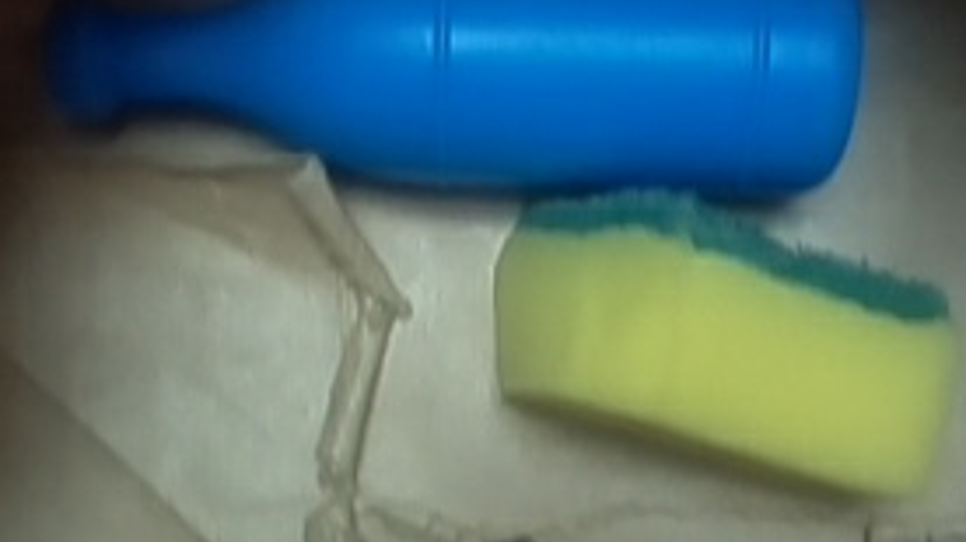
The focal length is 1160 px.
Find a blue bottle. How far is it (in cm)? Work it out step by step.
Location: (512, 64)
Opposite edges: (50, 51), (858, 75)
Apparent span = √((858 - 50)² + (75 - 51)²) = 808 px
Real span ≈ 11.3 cm
Depth = focal length × real span / apparent span = 1160 × 11.3 / 808 = 16.2 cm
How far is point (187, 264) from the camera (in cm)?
17.9
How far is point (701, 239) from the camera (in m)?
0.156
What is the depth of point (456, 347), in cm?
18.0
